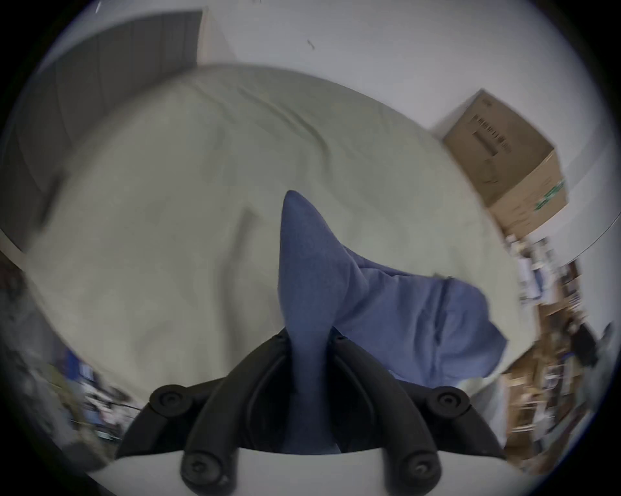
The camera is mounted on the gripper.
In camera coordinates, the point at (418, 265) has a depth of 259 millimetres.
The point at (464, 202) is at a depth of 460 millimetres.
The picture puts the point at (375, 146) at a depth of 399 millimetres.
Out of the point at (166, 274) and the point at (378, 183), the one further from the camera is the point at (378, 183).
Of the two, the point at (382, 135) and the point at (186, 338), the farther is the point at (382, 135).
